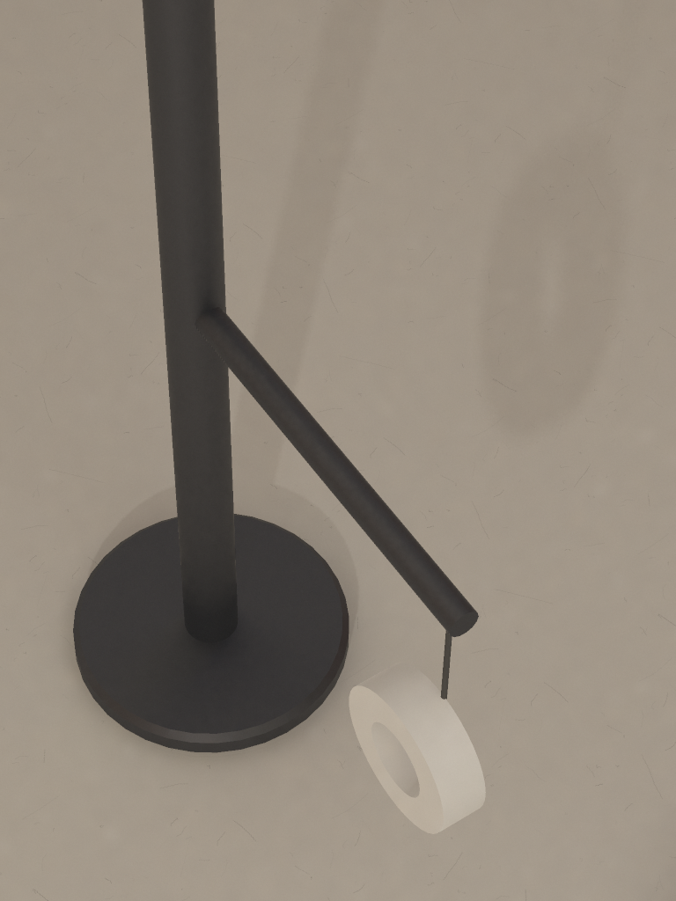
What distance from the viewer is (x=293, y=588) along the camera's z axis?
1.178 metres

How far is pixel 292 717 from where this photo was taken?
3.740 feet

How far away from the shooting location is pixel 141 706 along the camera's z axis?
3.739ft

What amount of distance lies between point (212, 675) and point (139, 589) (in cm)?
5.7

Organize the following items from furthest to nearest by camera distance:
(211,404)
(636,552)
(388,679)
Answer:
(636,552)
(211,404)
(388,679)

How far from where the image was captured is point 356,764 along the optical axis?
3.738ft

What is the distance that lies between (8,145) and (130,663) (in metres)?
0.340

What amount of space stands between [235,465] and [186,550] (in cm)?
13.4

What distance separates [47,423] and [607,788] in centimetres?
32.6

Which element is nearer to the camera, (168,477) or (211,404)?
(211,404)

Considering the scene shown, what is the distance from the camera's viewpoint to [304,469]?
4.057 ft

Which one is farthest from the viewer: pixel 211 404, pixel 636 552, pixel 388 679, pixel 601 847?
pixel 636 552

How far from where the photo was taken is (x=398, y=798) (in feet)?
3.244

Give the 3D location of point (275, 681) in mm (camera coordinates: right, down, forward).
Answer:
(-27, 102, 1148)

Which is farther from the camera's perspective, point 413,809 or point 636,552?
point 636,552

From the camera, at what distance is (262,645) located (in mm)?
1160

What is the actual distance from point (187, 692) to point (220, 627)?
0.032 m

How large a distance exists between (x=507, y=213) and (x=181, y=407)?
360mm

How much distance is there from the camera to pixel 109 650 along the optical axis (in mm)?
1157

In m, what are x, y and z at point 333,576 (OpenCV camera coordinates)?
(-0.002, 0.058, 1.184)

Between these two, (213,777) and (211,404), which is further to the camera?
(213,777)

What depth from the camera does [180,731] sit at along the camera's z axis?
113.2cm

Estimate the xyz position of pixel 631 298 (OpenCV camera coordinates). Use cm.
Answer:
(14.7, -7.6, 130.3)
